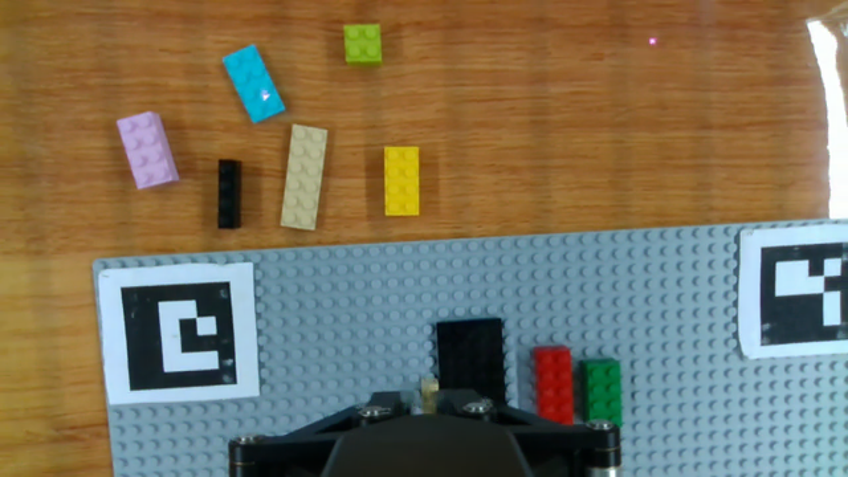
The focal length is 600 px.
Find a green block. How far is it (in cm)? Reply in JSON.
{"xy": [603, 390], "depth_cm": 28.9}
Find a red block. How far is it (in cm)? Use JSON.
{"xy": [553, 384], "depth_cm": 28.8}
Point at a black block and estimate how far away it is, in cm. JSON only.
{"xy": [472, 361], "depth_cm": 28.8}
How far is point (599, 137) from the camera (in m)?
0.29
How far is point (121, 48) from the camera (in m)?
0.28
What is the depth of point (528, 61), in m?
0.29
